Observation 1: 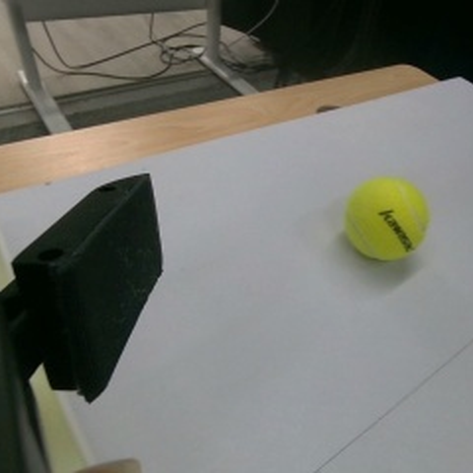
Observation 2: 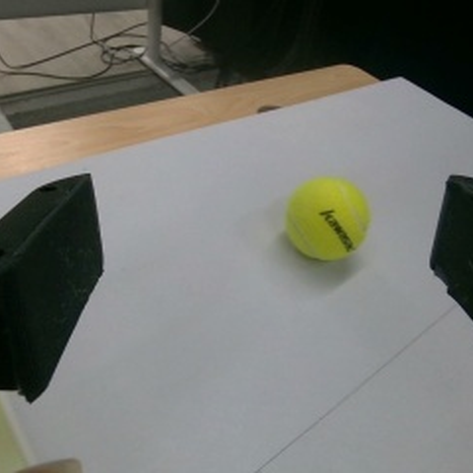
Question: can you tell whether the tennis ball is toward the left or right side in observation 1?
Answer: right

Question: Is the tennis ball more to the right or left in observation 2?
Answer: right

